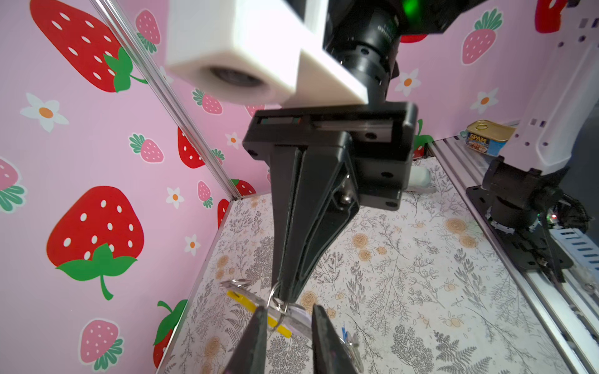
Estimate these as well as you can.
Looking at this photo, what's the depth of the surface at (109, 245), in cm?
Roughly 46.0cm from the viewpoint.

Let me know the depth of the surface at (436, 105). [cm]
Maybe 59.0cm.

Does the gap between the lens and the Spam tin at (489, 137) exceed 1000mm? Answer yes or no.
no

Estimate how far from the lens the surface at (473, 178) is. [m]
0.519m, roughly.

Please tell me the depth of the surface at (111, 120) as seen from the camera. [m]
0.508m, roughly.

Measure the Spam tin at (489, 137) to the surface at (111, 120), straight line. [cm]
~93.6cm

